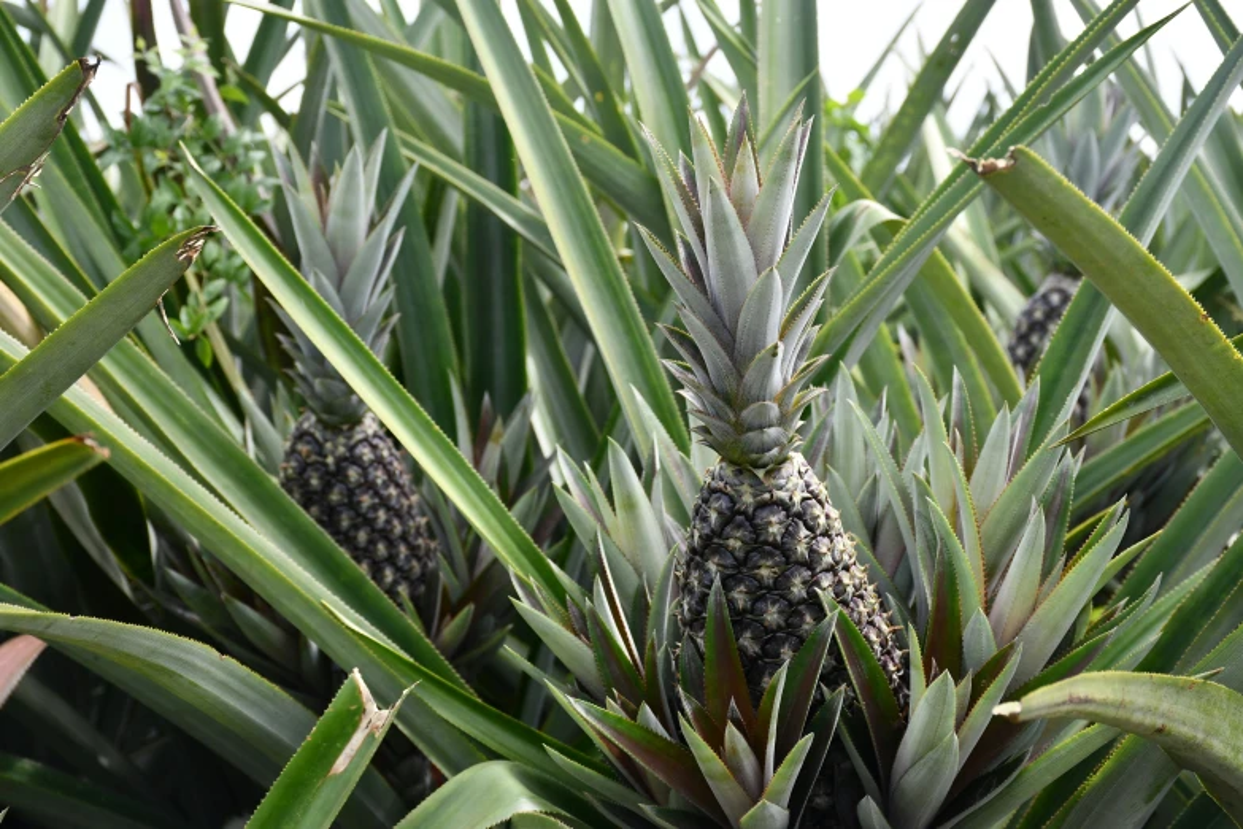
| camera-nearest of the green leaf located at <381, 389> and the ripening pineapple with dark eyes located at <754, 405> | the ripening pineapple with dark eyes |
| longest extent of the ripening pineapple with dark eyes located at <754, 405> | 33.1 cm |
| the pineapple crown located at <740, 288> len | 20.5 cm |
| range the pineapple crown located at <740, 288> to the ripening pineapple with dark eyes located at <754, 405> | 6.6 cm |
